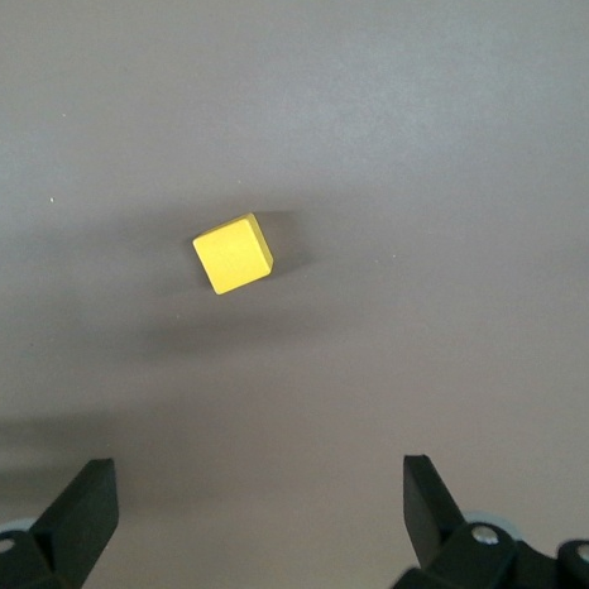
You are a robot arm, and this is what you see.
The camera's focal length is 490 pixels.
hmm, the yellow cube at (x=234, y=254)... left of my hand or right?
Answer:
Left.
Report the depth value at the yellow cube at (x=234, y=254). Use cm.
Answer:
40.5 cm.
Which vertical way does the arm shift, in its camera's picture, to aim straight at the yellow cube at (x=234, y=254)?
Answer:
Up.
